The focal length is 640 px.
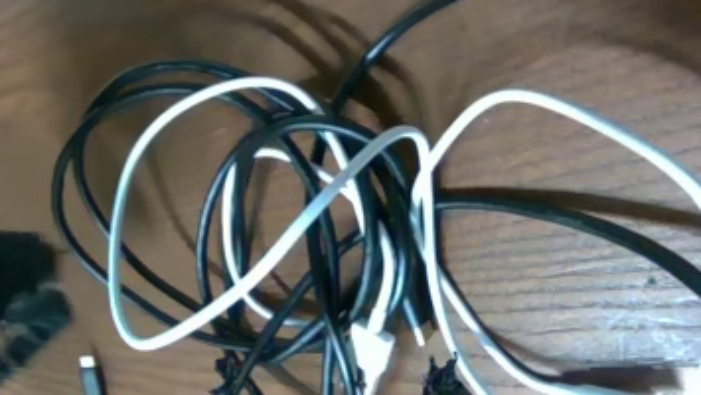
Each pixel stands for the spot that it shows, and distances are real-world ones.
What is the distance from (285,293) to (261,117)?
2.67 inches

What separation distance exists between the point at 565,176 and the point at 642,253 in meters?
0.027

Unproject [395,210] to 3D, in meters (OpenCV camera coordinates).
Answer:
(0.014, 0.004, 0.200)

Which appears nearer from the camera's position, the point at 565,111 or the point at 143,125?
the point at 565,111

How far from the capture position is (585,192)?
17.1cm

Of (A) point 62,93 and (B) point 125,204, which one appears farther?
(A) point 62,93

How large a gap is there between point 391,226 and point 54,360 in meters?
0.295

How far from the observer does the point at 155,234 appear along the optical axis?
0.300 metres

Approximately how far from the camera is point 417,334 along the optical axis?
20.9 cm

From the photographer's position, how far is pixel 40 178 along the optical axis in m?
0.366

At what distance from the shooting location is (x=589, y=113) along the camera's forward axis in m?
0.166

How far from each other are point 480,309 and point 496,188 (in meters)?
0.038

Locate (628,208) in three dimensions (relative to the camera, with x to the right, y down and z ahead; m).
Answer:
(0.070, 0.003, 0.165)

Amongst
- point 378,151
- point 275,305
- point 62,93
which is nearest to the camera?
point 378,151

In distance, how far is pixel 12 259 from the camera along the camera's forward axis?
0.625 ft

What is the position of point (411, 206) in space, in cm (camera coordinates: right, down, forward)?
(1.9, 0.3, 19.9)

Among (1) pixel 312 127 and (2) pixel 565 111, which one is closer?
(2) pixel 565 111

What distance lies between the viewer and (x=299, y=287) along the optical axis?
217 millimetres

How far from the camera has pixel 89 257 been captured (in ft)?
1.123

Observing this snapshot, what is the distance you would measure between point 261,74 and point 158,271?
0.119 metres

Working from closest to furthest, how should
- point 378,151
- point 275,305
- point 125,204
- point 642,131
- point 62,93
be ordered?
point 642,131 → point 378,151 → point 275,305 → point 125,204 → point 62,93

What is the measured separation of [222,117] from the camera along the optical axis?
25.5cm

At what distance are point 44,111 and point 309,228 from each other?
0.713 feet
